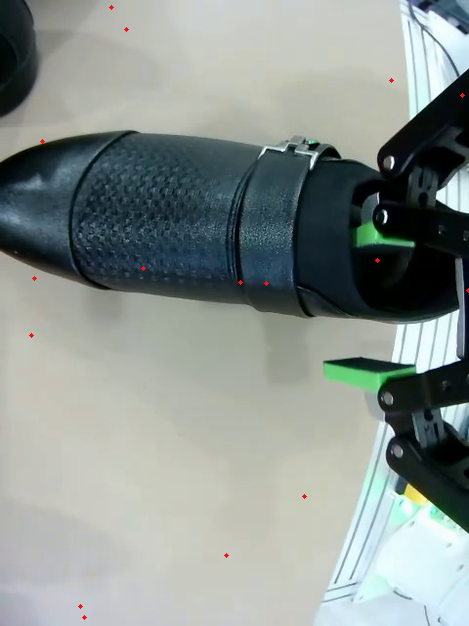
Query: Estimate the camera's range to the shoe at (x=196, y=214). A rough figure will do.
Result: about 13 cm
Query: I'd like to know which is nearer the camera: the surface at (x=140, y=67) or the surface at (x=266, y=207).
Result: the surface at (x=266, y=207)
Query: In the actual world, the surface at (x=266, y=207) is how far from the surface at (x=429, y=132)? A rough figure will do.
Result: about 6 cm
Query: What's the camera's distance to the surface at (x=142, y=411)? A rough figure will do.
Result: about 20 cm
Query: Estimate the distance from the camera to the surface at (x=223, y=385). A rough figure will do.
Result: about 21 cm
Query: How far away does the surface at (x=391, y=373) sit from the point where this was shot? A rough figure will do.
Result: about 10 cm
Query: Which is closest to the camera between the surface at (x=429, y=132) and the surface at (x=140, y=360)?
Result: the surface at (x=429, y=132)
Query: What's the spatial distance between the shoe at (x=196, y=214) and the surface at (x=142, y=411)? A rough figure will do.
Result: about 12 cm
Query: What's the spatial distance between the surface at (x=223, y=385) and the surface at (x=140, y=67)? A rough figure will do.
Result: about 21 cm
